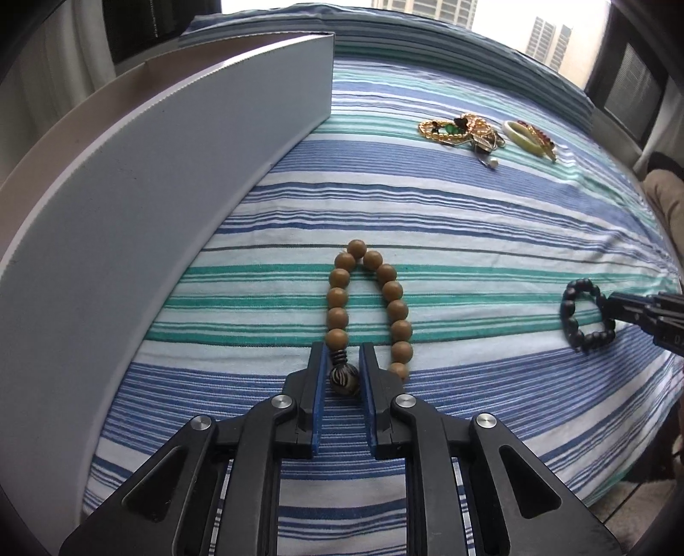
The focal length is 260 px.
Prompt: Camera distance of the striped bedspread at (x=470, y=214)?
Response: Approximately 0.180m

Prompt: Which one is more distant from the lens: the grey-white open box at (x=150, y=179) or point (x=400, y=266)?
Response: Point (x=400, y=266)

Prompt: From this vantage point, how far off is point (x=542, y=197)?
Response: Approximately 0.207m

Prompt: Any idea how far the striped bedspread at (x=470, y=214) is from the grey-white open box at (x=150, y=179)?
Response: Approximately 0.208m

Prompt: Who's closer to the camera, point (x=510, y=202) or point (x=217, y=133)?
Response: Point (x=217, y=133)

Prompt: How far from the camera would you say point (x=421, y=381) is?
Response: Approximately 0.119m

